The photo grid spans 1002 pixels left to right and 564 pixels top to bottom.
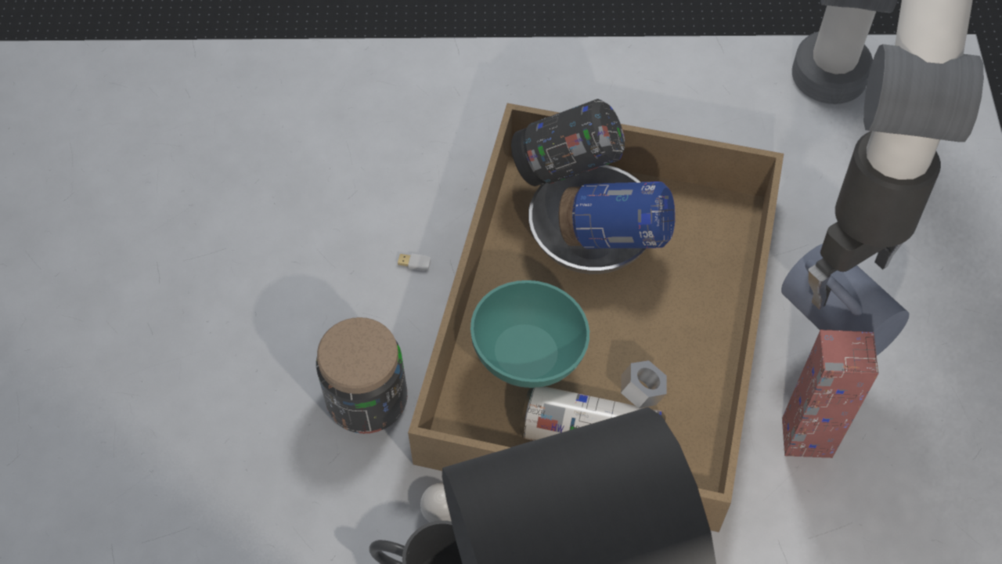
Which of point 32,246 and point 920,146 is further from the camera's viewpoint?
point 32,246

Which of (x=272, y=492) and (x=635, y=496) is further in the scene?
(x=272, y=492)

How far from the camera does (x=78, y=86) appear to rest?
1.48m

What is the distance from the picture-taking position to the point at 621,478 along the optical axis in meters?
0.58

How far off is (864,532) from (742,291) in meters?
0.28

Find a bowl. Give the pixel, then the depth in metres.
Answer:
(529,333), 1.268 metres

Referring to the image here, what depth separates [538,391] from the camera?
1.22 m

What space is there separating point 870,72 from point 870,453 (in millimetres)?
415

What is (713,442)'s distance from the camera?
4.072 ft

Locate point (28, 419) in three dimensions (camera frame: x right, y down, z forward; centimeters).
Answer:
(-47.1, 13.7, 126.1)

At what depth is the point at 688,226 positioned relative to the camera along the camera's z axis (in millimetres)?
1372

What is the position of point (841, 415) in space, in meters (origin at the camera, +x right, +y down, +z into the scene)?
(0.310, 0.122, 1.153)

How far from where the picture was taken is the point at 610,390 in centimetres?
127.1

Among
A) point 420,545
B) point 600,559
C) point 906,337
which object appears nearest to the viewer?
point 600,559

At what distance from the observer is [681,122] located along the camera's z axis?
4.758ft

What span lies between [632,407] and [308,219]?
1.389ft

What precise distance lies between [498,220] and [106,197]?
435mm

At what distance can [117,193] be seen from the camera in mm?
1402

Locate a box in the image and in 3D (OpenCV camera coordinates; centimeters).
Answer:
(829, 392), at (28.9, 9.8, 111.5)
